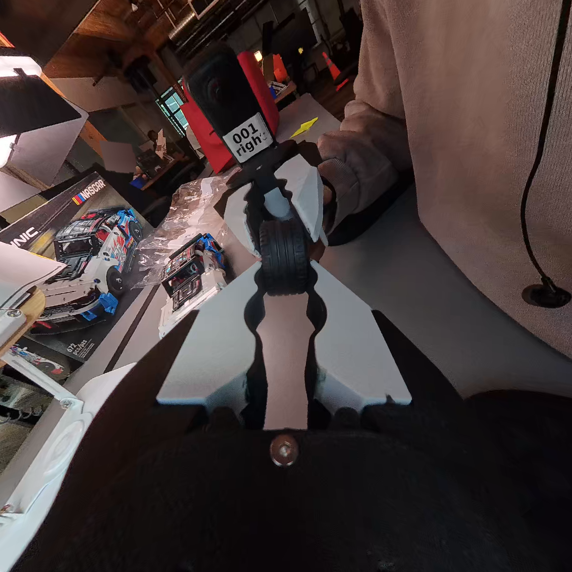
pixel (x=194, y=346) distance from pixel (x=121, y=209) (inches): 28.1
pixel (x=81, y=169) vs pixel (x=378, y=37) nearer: pixel (x=378, y=37)
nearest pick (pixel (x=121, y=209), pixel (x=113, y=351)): pixel (x=113, y=351)
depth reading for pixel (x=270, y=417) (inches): 8.4
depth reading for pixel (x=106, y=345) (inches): 20.5
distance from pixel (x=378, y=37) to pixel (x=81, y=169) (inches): 196.5
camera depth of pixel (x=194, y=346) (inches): 3.1
